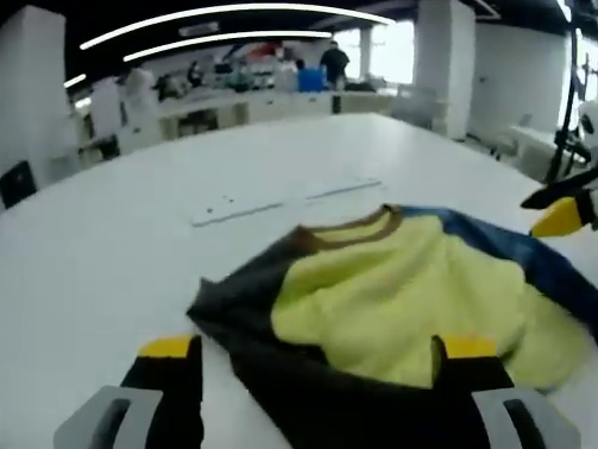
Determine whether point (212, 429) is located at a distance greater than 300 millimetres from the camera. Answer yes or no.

No

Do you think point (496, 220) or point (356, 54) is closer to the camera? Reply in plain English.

I'd say point (496, 220).

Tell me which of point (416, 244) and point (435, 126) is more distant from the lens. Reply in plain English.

The farther one is point (435, 126).

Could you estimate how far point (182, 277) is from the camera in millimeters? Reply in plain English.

233 millimetres or so.

